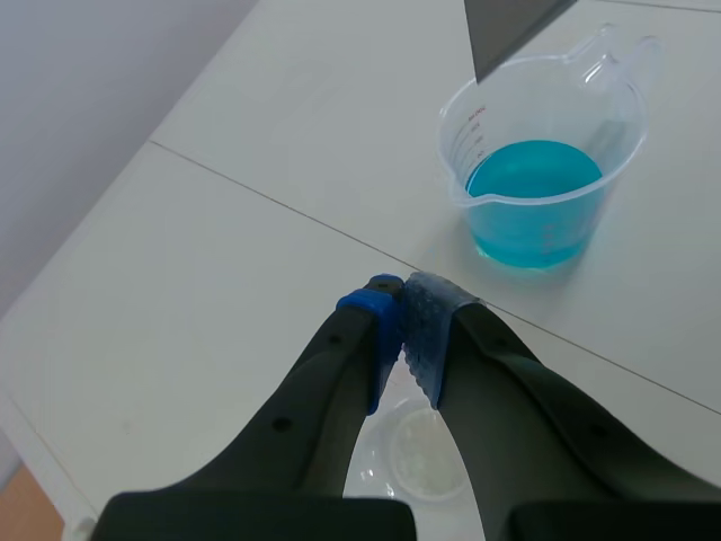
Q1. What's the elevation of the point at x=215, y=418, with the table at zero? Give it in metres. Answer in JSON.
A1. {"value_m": 0.000}

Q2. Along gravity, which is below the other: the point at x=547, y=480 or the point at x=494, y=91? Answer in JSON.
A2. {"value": "point at x=494, y=91"}

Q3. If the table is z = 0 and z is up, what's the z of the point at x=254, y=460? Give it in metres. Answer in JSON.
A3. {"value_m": 0.210}

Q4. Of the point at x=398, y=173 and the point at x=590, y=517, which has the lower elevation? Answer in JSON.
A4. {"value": "point at x=398, y=173"}

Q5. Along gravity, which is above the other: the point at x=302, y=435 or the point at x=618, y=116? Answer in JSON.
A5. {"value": "point at x=302, y=435"}

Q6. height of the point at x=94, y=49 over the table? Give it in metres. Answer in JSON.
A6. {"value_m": 0.024}

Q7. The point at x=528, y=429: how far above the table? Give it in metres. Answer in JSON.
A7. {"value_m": 0.189}

